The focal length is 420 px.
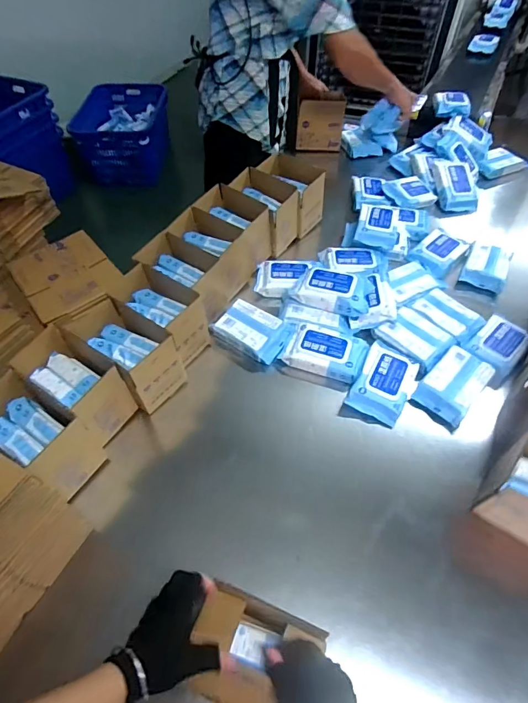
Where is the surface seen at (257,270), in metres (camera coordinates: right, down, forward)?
(-0.016, -0.209, 1.073)

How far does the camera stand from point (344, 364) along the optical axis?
0.873 metres

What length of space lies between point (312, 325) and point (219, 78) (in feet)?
2.882

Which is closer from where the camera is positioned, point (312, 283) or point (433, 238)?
point (312, 283)

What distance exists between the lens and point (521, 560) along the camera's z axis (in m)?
0.679

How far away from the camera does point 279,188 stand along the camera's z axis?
44.47 inches

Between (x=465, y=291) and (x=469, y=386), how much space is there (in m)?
0.365

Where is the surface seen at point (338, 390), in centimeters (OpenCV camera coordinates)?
(15.2, 8.0, 85.5)

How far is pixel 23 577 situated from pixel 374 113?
1.591 m

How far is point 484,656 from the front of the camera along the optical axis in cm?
59.5

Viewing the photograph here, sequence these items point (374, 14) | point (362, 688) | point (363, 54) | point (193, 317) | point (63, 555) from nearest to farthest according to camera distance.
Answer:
point (362, 688)
point (63, 555)
point (193, 317)
point (363, 54)
point (374, 14)

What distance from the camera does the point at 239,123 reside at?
1.320 metres

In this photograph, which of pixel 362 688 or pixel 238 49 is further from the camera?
pixel 238 49

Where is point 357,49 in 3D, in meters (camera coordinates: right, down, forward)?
(0.269, -0.868, 1.201)

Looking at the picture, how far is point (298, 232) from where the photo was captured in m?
1.185

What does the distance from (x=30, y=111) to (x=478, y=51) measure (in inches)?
93.70

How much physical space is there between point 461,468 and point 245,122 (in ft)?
3.839

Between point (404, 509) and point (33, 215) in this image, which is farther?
point (33, 215)

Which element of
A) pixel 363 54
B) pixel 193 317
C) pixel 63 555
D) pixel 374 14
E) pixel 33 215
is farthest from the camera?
pixel 374 14

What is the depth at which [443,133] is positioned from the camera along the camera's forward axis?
1464 mm

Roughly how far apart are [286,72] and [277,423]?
116.9 centimetres

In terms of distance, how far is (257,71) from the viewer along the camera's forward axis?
126.3 centimetres

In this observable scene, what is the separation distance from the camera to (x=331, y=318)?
37.20 inches
